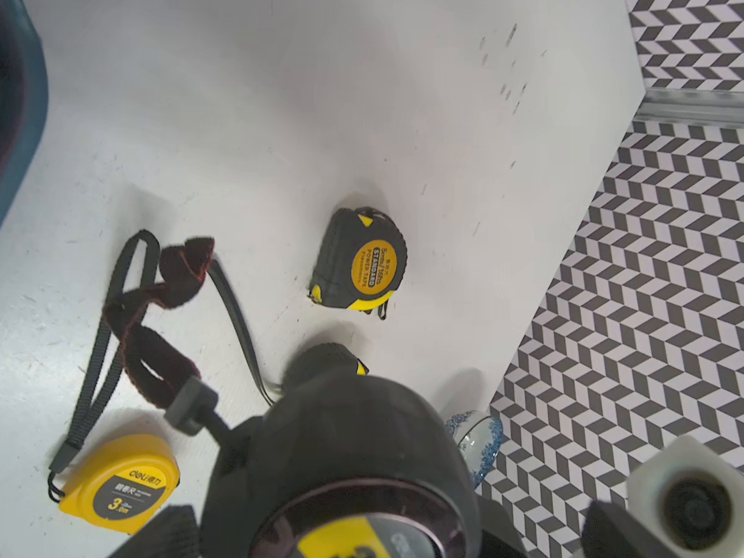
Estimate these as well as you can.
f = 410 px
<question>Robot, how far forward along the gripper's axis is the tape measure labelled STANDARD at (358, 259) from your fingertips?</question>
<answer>Approximately 23.9 centimetres.</answer>
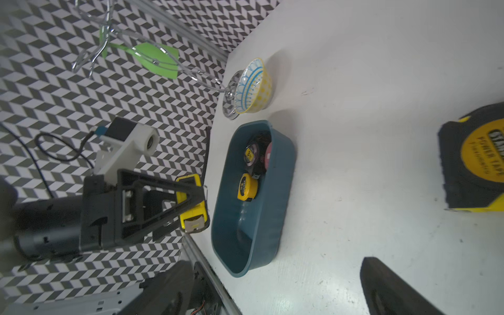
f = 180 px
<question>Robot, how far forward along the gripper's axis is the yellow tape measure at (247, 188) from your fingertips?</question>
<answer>Approximately 22.8 centimetres.</answer>
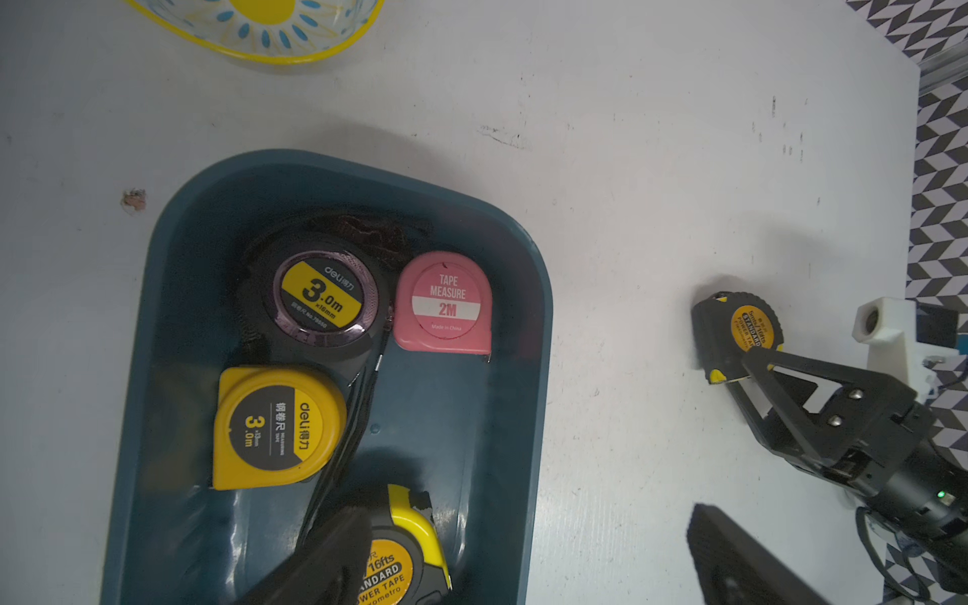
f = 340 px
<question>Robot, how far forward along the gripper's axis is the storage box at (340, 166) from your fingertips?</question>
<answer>Approximately 9.7 centimetres.</answer>
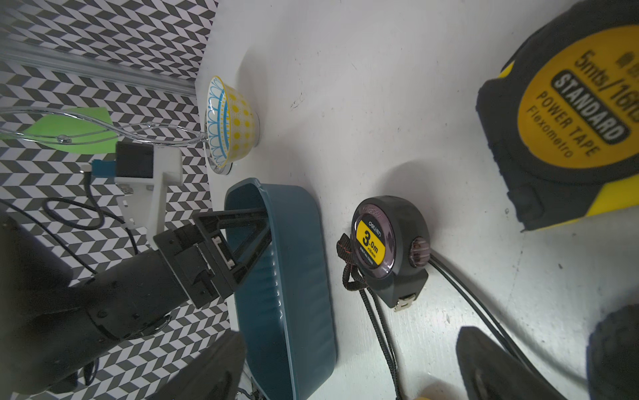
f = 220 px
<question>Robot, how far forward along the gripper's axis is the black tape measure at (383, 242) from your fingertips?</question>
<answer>Approximately 5.5 centimetres.</answer>
